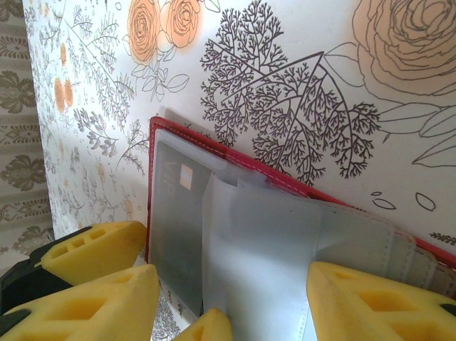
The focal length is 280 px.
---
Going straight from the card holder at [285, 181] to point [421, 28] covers 59 mm.
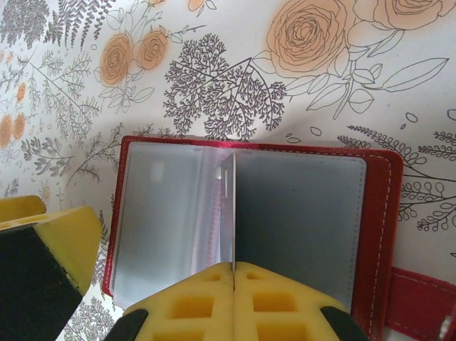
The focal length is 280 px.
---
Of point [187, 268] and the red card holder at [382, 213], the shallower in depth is the red card holder at [382, 213].
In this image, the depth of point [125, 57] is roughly 200 mm.
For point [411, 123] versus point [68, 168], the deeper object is point [68, 168].
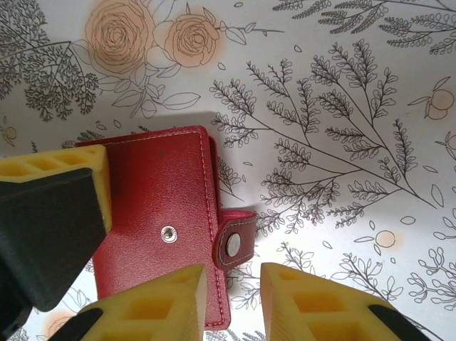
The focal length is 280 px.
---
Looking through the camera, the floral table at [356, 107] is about 131 mm away.
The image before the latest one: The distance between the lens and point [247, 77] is 140 mm.
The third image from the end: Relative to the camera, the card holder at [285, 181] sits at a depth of 102 mm.
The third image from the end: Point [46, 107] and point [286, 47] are 396 mm apart.
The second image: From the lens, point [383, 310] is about 97 mm away.
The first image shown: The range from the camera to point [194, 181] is 128 mm.
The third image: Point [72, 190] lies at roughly 97 mm from the camera.
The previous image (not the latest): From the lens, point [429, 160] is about 95 mm away.
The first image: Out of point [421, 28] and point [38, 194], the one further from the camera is point [38, 194].
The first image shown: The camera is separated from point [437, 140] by 69 mm.
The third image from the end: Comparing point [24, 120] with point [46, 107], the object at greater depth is point [24, 120].
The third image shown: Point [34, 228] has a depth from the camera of 87 mm.
